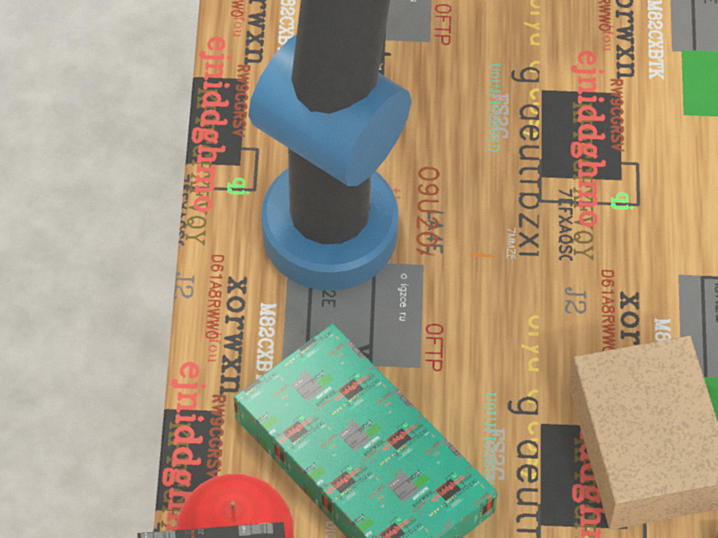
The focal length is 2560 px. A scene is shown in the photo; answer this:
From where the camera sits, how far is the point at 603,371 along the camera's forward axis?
71.94 inches

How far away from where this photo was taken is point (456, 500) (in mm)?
1786

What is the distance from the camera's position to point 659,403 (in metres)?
1.815

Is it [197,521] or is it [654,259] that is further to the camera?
[654,259]

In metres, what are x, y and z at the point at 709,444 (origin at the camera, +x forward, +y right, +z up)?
(1.798, 0.247, -0.124)

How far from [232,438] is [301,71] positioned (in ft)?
0.939

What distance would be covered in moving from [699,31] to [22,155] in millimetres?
1213

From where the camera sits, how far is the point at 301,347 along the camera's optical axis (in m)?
1.846

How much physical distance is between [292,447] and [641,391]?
0.824 ft

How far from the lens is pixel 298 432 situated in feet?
5.942

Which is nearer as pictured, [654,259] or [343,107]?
[343,107]

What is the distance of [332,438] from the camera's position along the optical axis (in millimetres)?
1809

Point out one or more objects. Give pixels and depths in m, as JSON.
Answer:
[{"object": "box", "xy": [648, 430], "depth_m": 1.804}]

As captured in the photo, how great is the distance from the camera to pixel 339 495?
1.787 m

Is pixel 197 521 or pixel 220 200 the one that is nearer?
pixel 197 521

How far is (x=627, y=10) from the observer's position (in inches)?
80.52

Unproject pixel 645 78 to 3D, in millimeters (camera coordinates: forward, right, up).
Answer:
(2012, 226, 150)

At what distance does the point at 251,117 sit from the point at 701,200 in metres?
0.382
